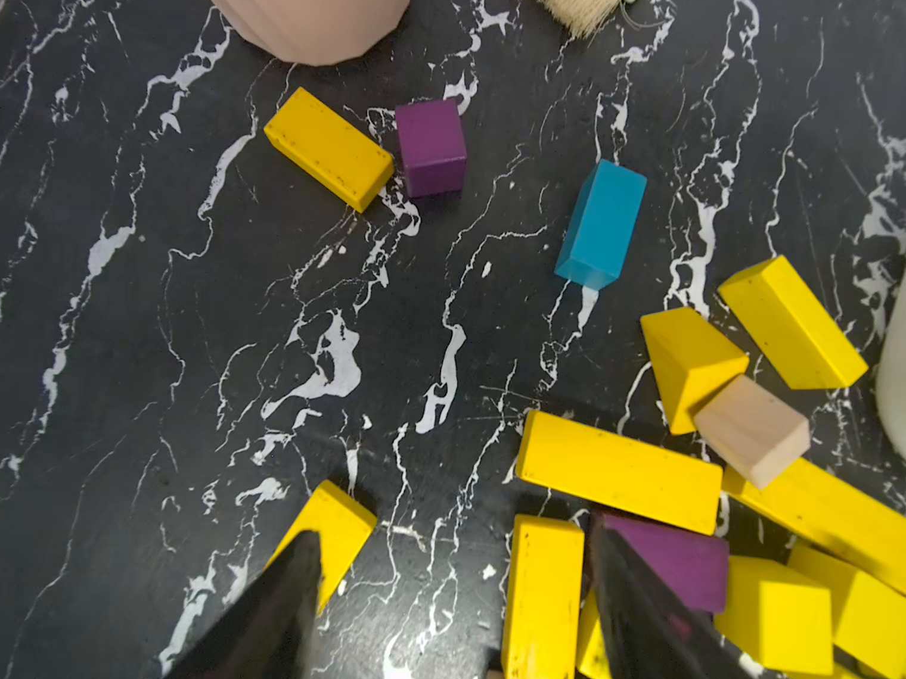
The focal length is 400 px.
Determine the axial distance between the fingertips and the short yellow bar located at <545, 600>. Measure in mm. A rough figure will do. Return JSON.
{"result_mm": 40}
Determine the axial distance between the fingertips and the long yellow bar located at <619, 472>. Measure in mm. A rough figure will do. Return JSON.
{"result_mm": 70}
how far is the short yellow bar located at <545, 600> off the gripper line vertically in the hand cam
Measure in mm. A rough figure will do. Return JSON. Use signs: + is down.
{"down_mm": 88}
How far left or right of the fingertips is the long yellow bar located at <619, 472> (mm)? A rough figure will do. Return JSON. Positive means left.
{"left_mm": -72}
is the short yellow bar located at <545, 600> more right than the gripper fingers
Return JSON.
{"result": true}
